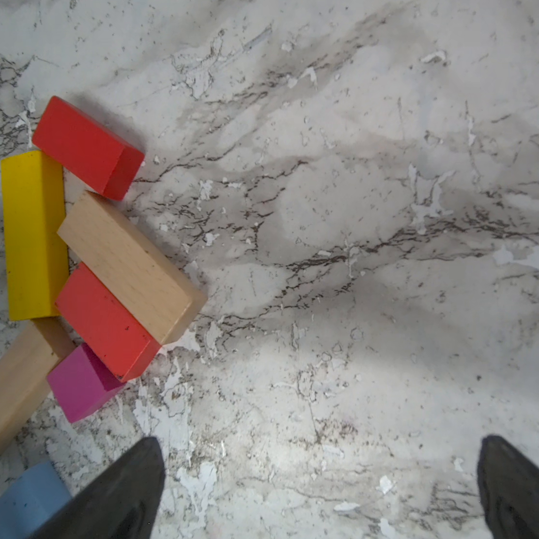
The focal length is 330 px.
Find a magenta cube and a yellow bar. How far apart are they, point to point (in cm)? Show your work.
Magenta cube: at (84, 385), depth ≈ 17.9 cm
Yellow bar: at (33, 175), depth ≈ 19.1 cm
Offset across the image ≈ 11.7 cm
Depth offset = 19.1 − 17.9 = 1.2 cm
Total distance = √(offset across the image² + depth offset²) = √(11.7² + 1.2²) = 11.8 cm
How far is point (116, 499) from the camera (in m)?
0.077
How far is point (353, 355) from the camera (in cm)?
16.1
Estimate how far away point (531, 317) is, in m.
0.145
